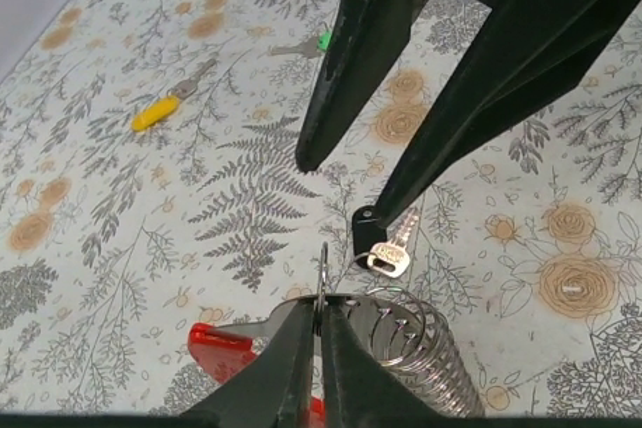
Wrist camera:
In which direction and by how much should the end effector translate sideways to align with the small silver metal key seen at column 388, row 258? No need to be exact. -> 4 cm to the right
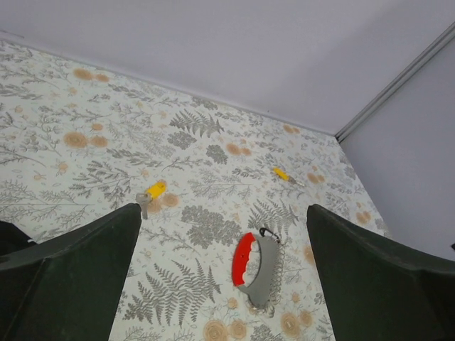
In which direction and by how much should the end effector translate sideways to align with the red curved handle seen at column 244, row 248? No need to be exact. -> 3 cm to the right
